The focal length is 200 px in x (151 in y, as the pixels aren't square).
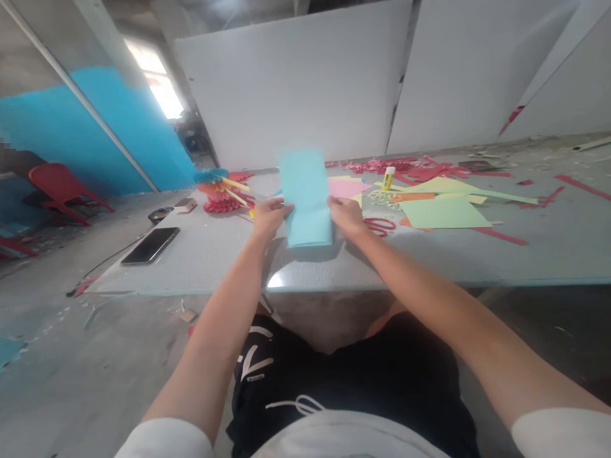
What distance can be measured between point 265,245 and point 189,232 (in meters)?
0.31

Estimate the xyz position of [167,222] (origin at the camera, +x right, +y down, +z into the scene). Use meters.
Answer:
(-0.447, -0.029, 0.607)

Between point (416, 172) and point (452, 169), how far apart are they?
121 millimetres

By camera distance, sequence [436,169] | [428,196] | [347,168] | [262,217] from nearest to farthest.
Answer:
1. [262,217]
2. [428,196]
3. [436,169]
4. [347,168]

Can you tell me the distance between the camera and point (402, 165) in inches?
34.01

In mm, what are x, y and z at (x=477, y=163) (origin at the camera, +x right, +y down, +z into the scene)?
(636, -328, 839)

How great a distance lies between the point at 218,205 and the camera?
0.64m

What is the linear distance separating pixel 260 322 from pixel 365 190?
2.125ft

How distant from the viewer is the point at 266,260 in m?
0.42

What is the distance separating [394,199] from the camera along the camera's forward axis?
621mm

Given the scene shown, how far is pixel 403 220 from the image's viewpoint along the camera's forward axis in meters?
0.53

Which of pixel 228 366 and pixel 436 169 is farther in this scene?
pixel 436 169

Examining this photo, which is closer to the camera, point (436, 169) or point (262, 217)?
point (262, 217)

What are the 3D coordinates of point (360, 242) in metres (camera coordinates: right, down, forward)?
(0.095, 0.031, 0.372)

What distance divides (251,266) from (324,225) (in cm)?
18.7

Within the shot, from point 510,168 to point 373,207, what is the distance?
0.57m

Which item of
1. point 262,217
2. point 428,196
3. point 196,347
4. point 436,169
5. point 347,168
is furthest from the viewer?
point 347,168

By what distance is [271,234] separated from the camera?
39.6cm

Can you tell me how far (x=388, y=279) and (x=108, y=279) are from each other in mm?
573

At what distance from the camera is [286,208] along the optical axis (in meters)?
0.45

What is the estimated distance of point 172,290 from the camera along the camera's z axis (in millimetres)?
367

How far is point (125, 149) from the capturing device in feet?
9.00
